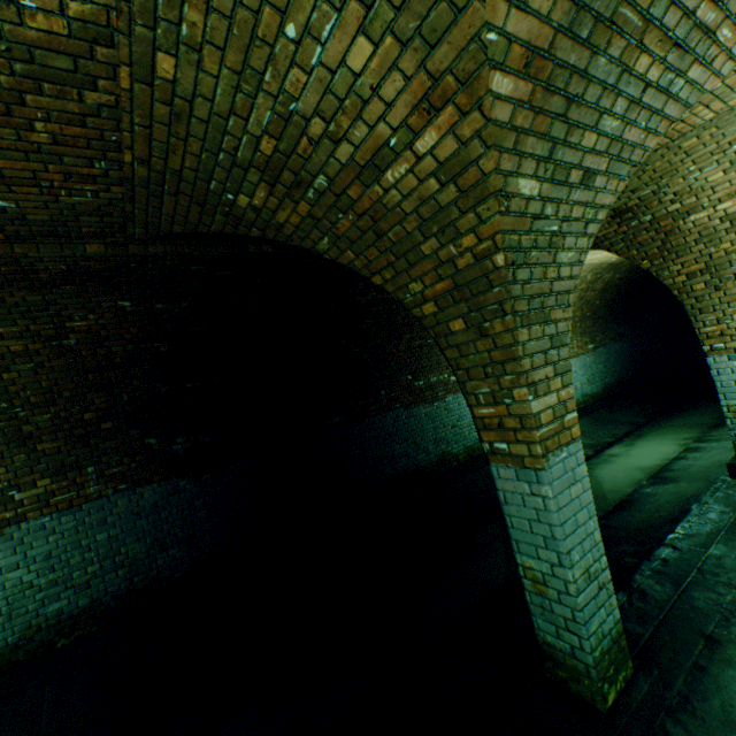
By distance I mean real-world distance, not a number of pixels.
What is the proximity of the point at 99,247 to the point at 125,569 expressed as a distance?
4.43 m

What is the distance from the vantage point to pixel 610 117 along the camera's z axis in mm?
2072

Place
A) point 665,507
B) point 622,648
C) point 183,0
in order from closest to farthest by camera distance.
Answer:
point 183,0 < point 622,648 < point 665,507

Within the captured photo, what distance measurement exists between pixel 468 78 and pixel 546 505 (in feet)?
7.87

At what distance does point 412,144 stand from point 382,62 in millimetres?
374

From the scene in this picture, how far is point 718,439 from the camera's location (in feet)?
25.8

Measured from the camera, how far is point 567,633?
2.46m

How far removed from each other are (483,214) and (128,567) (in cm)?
625

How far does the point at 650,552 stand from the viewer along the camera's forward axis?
4199 millimetres

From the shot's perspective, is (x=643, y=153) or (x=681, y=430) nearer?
(x=643, y=153)

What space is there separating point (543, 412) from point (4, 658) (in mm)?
6679

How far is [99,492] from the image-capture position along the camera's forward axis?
5.09m

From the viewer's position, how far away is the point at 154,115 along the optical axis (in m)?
2.06

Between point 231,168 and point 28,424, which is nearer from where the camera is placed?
point 231,168

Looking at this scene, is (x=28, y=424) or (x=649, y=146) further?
(x=28, y=424)

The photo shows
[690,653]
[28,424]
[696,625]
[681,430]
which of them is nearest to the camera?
[690,653]

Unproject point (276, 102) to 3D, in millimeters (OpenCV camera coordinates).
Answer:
(-479, -1389, 1929)

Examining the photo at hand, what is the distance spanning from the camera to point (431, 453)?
8.29 m

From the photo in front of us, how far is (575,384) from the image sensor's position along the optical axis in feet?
38.6

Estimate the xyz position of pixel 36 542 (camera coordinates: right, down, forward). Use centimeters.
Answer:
(-424, 222, 470)

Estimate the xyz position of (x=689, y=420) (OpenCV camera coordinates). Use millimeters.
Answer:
(8898, 1449, 10188)

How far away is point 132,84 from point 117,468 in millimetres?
5007

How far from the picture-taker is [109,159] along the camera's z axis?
2.35m
